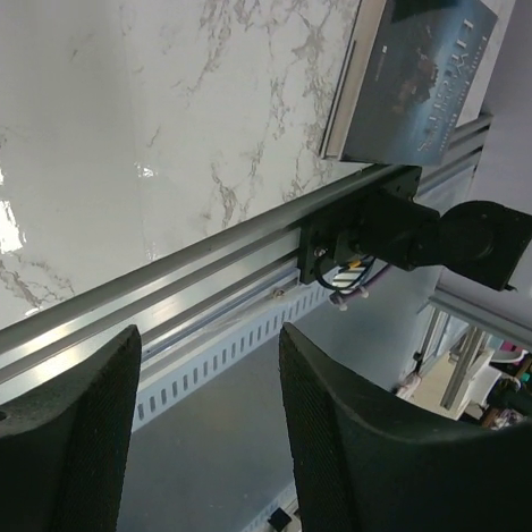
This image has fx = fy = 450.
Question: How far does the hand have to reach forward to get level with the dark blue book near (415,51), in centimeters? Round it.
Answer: 28 cm

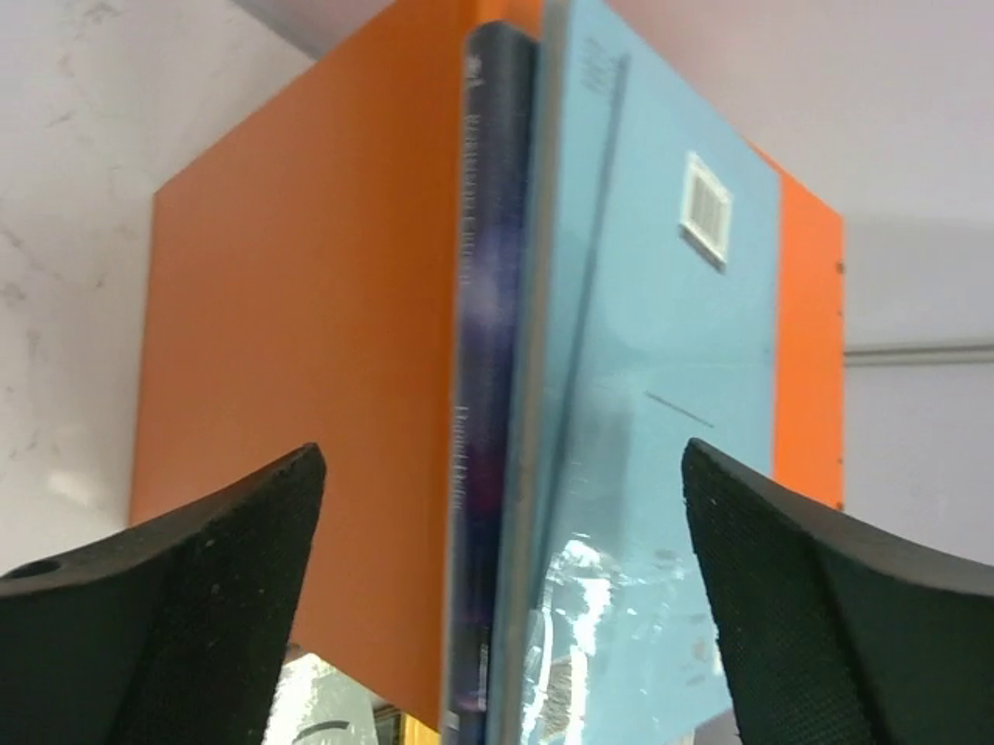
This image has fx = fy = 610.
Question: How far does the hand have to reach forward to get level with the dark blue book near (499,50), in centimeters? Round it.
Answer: 10 cm

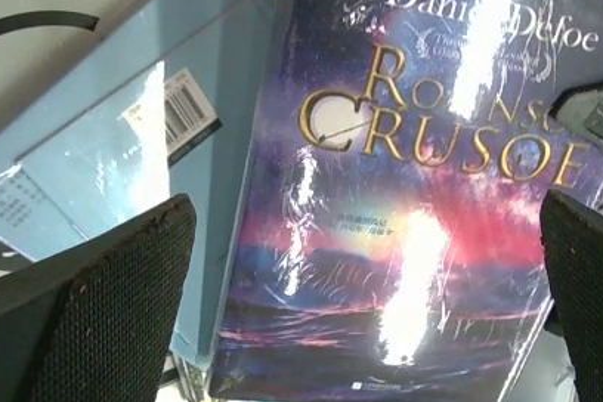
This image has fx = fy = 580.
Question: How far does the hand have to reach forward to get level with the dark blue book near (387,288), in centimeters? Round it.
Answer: 3 cm

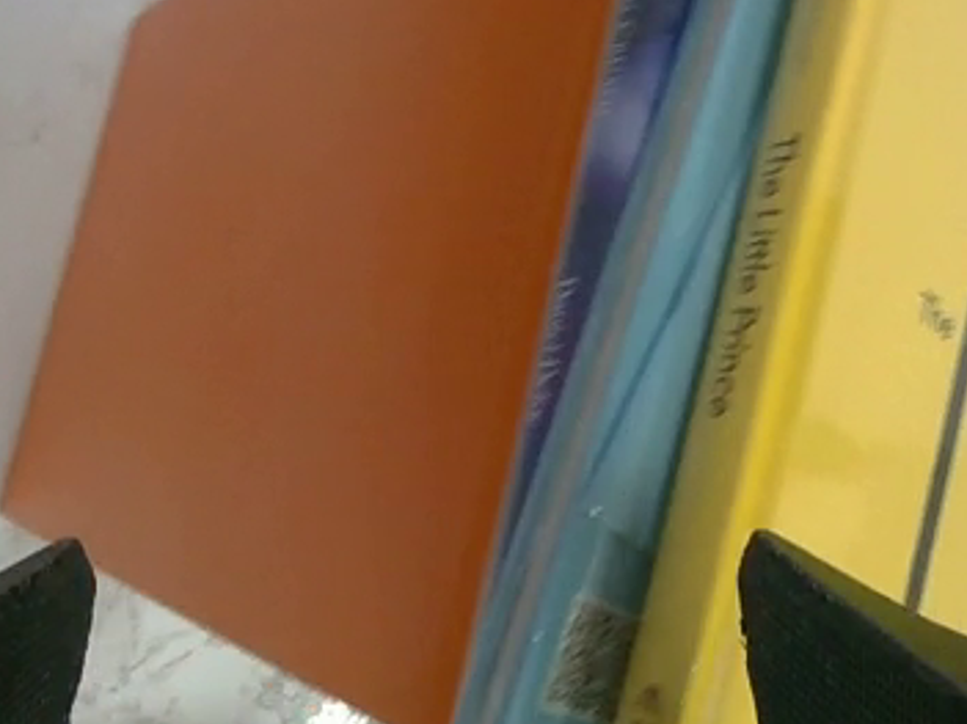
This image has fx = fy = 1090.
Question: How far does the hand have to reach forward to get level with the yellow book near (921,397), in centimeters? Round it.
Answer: 5 cm

